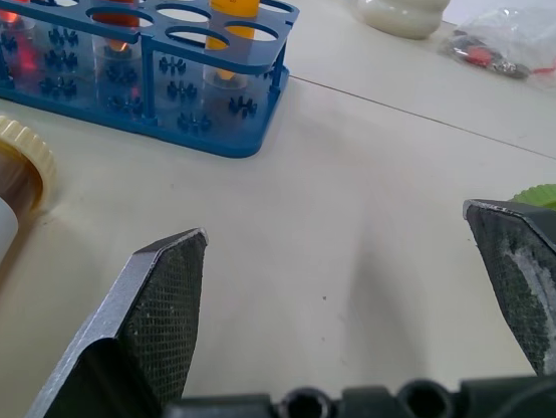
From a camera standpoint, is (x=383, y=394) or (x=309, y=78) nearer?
(x=383, y=394)

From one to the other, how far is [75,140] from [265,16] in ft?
0.418

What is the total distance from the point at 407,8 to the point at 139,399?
459mm

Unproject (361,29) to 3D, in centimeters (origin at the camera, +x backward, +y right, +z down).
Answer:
(-43.3, 9.1, -19.5)

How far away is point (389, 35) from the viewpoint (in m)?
0.441

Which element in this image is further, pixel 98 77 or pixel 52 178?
pixel 98 77

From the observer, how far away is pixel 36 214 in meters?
0.138

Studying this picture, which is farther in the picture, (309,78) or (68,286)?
(309,78)

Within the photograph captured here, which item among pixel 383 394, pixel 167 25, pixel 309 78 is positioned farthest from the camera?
pixel 309 78

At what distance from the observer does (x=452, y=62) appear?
0.414 metres

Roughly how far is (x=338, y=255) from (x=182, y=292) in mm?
81

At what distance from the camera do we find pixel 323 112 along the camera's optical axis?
0.810 feet

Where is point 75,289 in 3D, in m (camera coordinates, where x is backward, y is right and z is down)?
(-0.120, -0.061, 0.024)

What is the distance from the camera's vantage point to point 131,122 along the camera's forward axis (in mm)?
182

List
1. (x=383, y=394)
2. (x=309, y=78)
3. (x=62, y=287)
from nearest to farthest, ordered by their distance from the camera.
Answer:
(x=383, y=394) < (x=62, y=287) < (x=309, y=78)

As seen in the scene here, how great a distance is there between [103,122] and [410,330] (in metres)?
0.158

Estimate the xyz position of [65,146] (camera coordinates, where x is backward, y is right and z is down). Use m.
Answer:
(-0.169, -0.090, -0.027)

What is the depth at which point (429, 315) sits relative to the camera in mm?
142

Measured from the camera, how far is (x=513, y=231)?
7.8 cm

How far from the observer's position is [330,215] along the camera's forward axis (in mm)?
170

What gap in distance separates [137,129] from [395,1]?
0.353m

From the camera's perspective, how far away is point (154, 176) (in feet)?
0.542

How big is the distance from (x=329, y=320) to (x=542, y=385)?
3.34 inches
